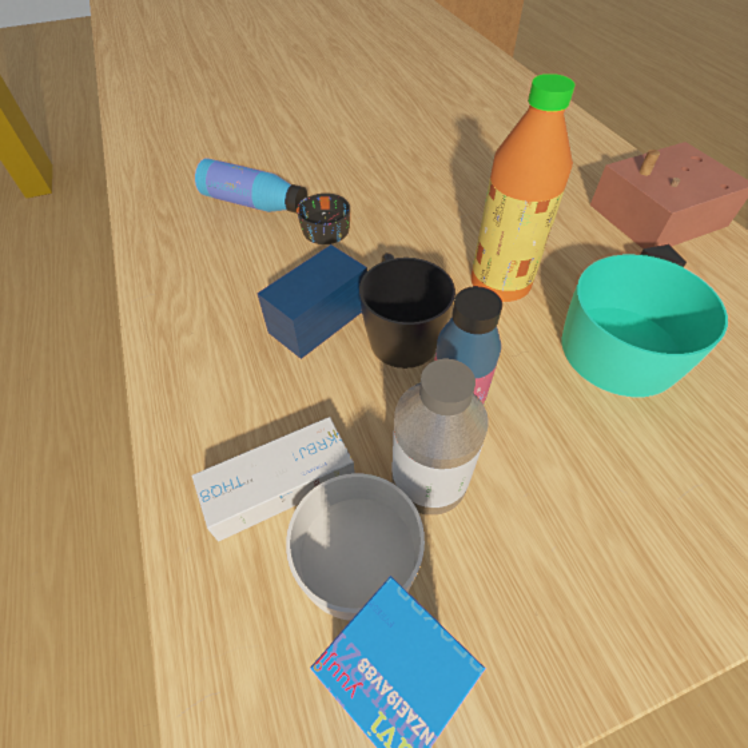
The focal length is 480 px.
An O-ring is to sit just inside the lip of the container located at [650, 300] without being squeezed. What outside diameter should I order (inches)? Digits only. 4.3
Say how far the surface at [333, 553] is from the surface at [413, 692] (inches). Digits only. 6.3
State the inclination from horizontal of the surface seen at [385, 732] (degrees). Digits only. 0
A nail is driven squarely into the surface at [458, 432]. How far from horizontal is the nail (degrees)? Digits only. 32
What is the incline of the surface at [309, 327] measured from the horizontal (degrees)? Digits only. 90
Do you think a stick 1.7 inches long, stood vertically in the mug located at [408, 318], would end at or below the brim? Yes
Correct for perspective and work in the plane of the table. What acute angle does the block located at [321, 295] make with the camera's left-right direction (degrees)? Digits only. 47
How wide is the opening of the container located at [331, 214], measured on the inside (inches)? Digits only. 2.1
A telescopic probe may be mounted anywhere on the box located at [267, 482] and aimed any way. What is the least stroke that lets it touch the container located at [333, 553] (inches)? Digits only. 0.4
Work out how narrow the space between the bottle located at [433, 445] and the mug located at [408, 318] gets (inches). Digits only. 2.7
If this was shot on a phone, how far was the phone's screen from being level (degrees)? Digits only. 37
